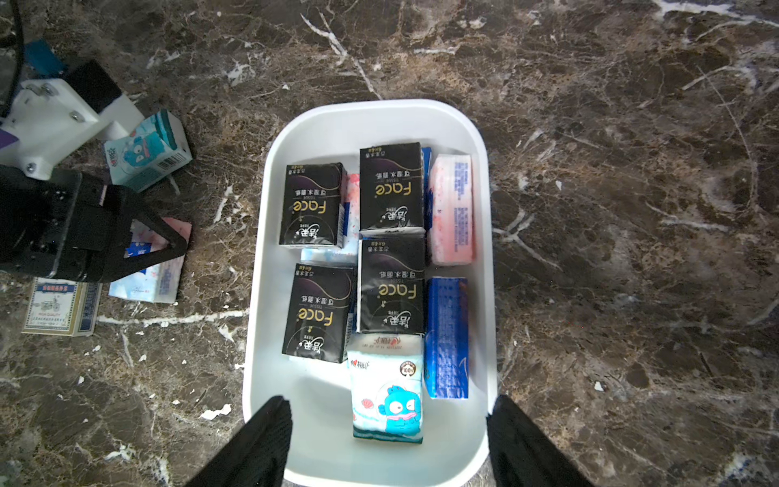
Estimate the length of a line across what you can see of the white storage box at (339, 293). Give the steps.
Actual span ≈ 16.4 cm
Endpoints: (252, 293), (493, 293)
Span in pixels = 493 - 252 = 241 px
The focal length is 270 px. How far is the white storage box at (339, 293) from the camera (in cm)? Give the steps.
Depth = focal length * actual span / span in pixels = 270 * 16.4 / 241 = 18.4 cm
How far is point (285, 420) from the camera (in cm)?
8.8
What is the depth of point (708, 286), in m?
0.216
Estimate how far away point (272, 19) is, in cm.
31.4
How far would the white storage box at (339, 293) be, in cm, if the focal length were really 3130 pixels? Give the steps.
Depth = focal length * actual span / span in pixels = 3130 * 16.4 / 241 = 213.0 cm
